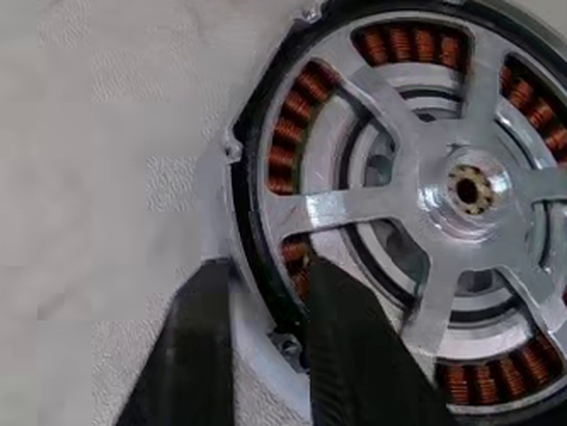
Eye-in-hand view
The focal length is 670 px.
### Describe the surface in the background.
A pale, greyish-white surface

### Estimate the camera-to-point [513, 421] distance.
124 mm

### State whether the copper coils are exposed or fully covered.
Exposed between the spokes

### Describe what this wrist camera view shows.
A round metal motor-like part with a spoked face lies on a pale surface, with copper wire coils visible between its spokes. Two dark gripper fingers reach in from the bottom of the view, overlapping the part's lower left edge.

